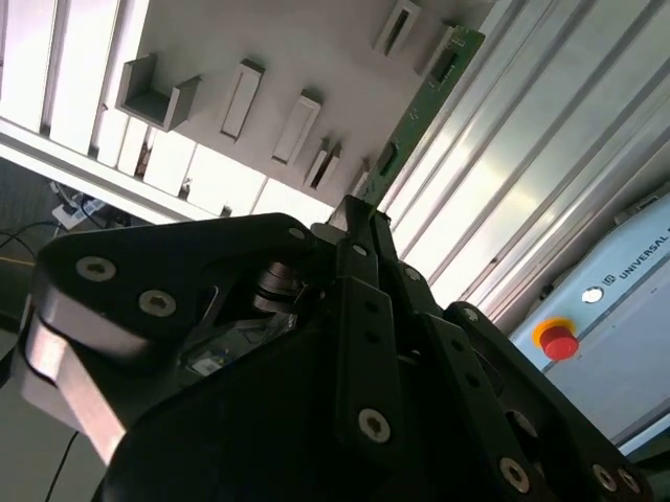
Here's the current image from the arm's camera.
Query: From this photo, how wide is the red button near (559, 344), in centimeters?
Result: 2.6 centimeters.
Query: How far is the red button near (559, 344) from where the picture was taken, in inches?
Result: 13.9 inches.
